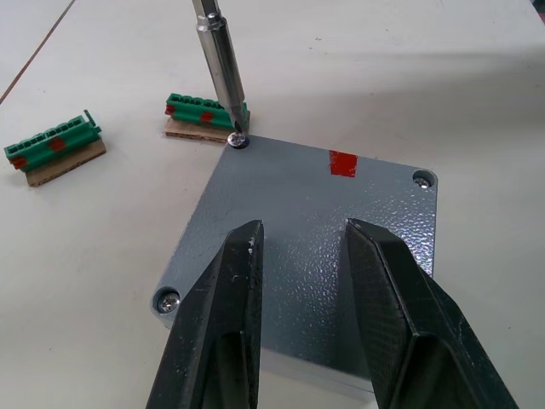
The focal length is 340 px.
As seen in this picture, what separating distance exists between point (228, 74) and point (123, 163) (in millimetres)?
110

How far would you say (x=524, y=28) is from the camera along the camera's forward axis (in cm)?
27.3

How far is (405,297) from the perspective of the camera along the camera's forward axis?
6.4 centimetres

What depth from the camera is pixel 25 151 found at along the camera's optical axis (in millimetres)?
177

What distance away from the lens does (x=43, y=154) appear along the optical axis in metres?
0.183

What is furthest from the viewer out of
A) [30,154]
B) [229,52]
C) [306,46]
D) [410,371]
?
[306,46]

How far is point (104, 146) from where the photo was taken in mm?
198

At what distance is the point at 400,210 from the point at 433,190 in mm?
15

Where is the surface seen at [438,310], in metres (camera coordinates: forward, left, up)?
(0.062, -0.031, -0.020)

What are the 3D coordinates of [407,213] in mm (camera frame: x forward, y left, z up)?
(109, -43, -3)

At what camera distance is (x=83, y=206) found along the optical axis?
0.586 feet

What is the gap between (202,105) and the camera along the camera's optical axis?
0.642ft

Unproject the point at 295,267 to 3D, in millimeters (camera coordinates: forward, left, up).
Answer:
(99, -7, -19)

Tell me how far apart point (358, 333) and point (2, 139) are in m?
0.237

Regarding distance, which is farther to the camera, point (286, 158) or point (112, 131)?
point (112, 131)

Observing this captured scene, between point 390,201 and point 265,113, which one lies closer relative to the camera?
point 390,201

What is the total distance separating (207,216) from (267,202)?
2.0 centimetres

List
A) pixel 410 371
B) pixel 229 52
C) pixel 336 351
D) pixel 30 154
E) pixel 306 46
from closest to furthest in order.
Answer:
pixel 410 371
pixel 336 351
pixel 229 52
pixel 30 154
pixel 306 46

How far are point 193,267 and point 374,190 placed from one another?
0.064m

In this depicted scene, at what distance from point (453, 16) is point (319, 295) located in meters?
0.297

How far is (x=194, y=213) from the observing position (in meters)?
0.109

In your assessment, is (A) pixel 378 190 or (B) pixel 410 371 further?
(A) pixel 378 190

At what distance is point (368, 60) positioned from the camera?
248 mm
